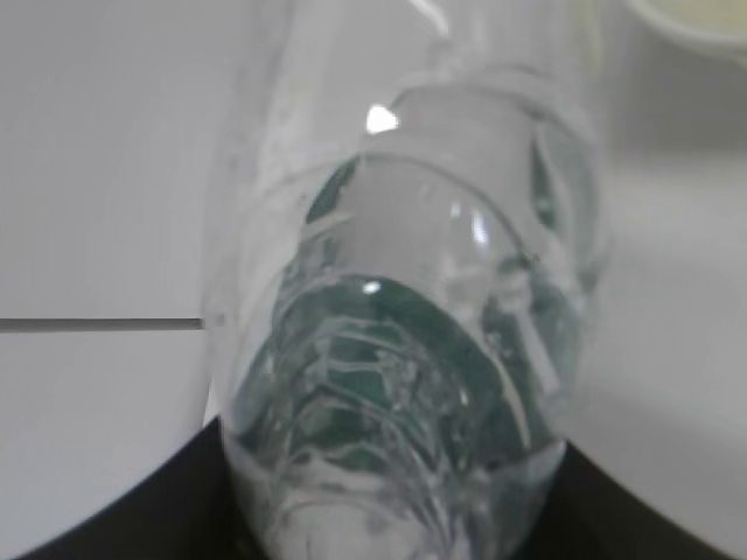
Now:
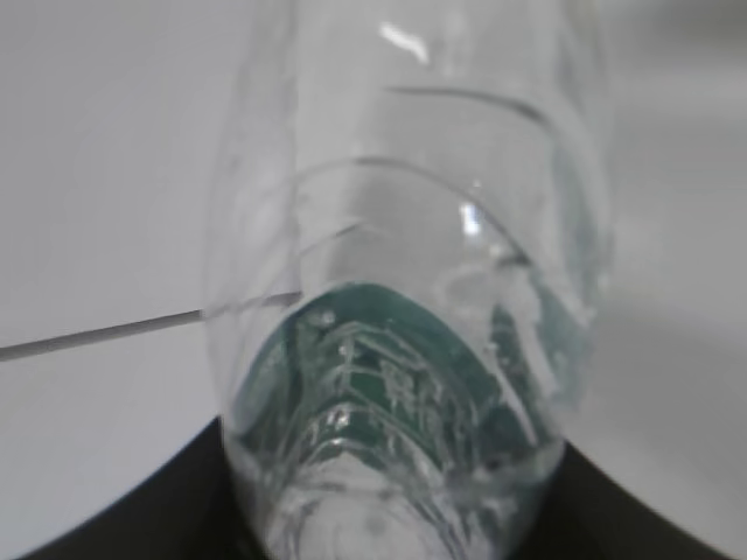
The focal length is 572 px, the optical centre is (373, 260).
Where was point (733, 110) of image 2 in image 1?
[671, 232]
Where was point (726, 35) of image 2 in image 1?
[676, 165]
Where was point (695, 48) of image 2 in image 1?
[647, 170]
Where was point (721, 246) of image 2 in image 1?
[641, 353]
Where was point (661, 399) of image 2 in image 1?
hidden
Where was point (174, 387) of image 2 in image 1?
[47, 396]
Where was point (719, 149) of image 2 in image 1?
[653, 264]
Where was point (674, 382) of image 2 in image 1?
hidden
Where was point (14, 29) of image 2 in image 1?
out of view
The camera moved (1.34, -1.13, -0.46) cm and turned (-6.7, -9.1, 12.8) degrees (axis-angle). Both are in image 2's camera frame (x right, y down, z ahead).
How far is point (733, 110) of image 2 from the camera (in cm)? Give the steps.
Match in image 1: (671, 232)
Lens distortion: small
Without the rotation = (671, 232) rotated by (6.7, 9.1, -12.8) degrees = (781, 73)
Parallax in x = 781 - 733 = 48 px
Pixels from centre = 781 - 373 = 408 px
Depth = (focal length · move right - pixels from centre · move ahead) / parallax = (572 · 1.34 - 408 · (-0.46)) / 48 = (766.48 - (-187.68)) / 48 = 954.16 / 48 = 19.9 cm
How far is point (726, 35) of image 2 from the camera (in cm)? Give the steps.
Match in image 1: (676, 165)
Lens distortion: small
Without the rotation = (676, 165) rotated by (6.7, 9.1, -12.8) degrees = (775, -5)
Parallax in x = 775 - 726 = 49 px
Pixels from centre = 775 - 373 = 402 px
Depth = (focal length · move right - pixels from centre · move ahead) / parallax = (572 · 1.34 - 402 · (-0.46)) / 49 = (766.48 - (-184.92)) / 49 = 951.4 / 49 = 19.4 cm
